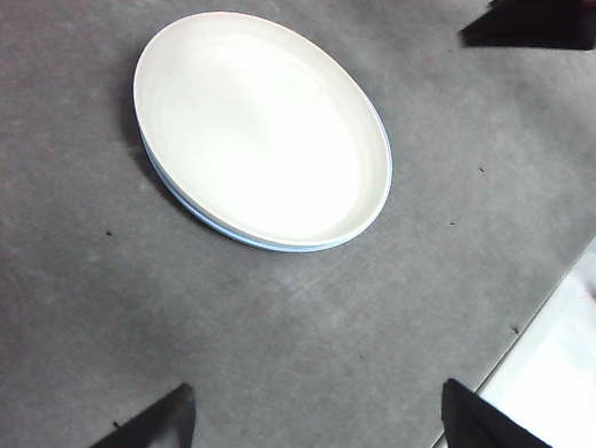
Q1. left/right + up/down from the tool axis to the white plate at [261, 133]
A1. Left 0.048 meters, then up 0.028 meters

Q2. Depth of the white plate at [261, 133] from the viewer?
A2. About 0.420 meters

